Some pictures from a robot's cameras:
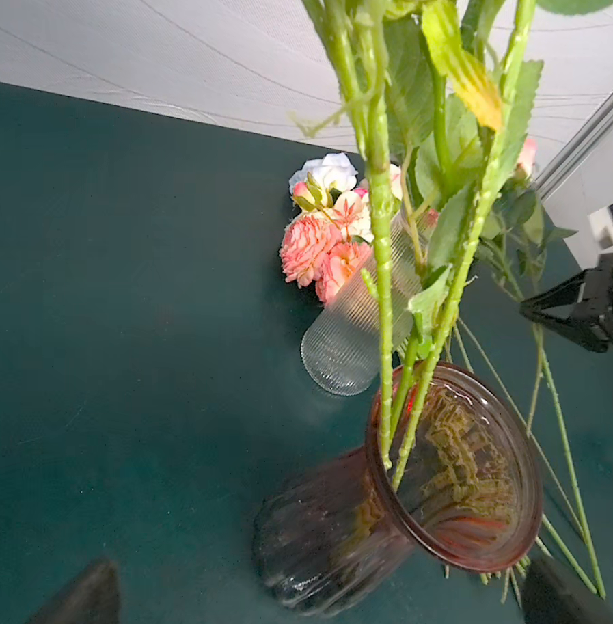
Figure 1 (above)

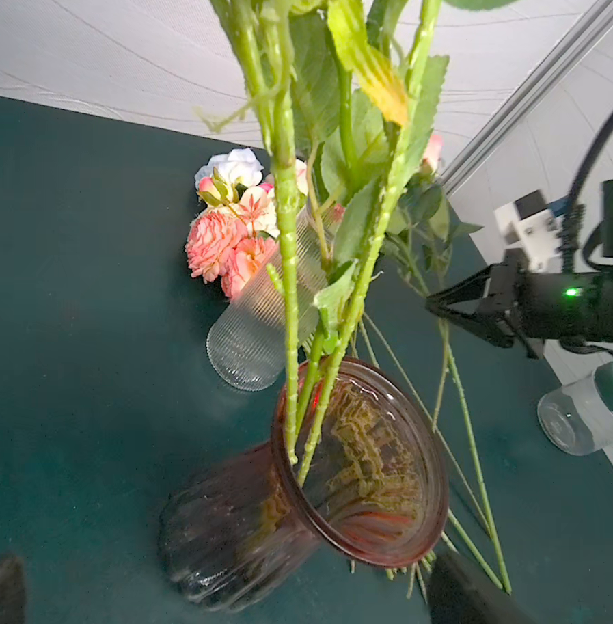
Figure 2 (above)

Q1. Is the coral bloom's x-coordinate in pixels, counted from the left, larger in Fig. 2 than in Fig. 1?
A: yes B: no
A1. B

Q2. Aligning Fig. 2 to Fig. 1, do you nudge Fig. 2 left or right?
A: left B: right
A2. B

